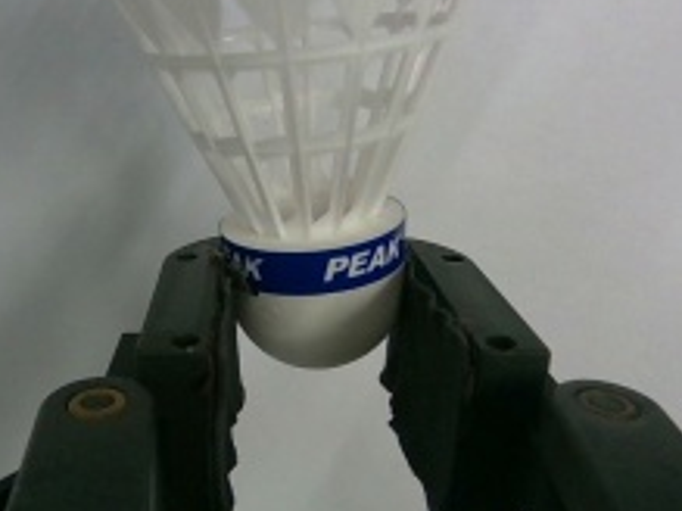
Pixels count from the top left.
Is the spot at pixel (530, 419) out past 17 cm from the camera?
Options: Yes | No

No

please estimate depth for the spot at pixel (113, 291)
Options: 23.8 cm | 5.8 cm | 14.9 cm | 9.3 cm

14.9 cm

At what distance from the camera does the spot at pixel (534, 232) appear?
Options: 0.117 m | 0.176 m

0.176 m

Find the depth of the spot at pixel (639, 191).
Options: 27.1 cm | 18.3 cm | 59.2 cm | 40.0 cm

18.3 cm

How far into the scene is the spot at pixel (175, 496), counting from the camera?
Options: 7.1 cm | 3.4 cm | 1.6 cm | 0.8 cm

7.1 cm

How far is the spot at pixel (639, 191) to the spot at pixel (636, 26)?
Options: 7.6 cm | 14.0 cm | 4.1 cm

4.1 cm

